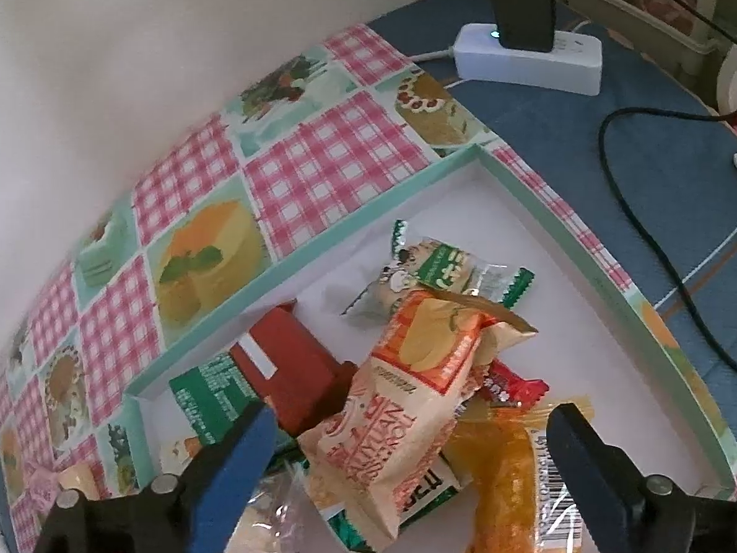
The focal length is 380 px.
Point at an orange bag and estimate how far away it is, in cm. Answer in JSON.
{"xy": [513, 532], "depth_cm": 10.9}
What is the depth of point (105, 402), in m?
0.24
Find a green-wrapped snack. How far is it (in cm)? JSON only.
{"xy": [439, 266], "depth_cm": 18.5}
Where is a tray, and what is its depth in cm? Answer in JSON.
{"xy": [588, 272], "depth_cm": 16.8}
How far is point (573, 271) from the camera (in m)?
0.18
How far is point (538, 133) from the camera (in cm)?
22.8
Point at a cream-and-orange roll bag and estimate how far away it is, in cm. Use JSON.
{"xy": [408, 408], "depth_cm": 12.2}
